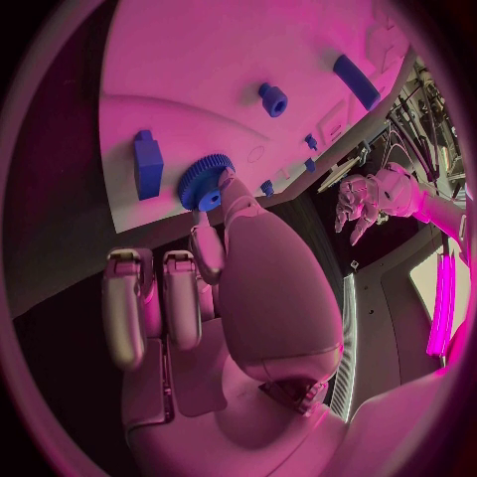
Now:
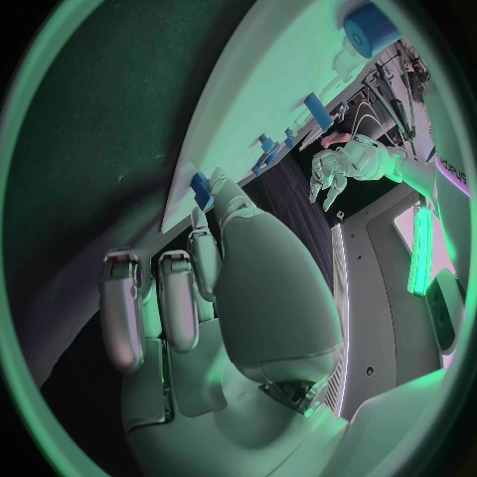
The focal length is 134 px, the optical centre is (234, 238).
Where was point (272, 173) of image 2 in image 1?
[287, 208]
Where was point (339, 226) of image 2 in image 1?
[352, 276]
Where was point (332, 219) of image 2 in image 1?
[345, 268]
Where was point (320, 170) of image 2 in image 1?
[350, 193]
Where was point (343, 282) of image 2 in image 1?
[352, 338]
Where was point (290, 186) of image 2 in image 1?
[306, 227]
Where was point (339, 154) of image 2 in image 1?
[370, 181]
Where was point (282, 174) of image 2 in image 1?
[298, 212]
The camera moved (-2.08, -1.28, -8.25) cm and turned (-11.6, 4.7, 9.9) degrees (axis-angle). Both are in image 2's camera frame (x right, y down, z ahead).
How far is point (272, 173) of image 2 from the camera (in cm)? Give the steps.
Same point in image 1: (287, 208)
Lens distortion: too large to triangulate
Estimated depth ≈ 132.6 cm
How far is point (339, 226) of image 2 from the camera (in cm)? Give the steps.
Same point in image 1: (352, 276)
Lens distortion: too large to triangulate
Estimated depth ≈ 244.2 cm
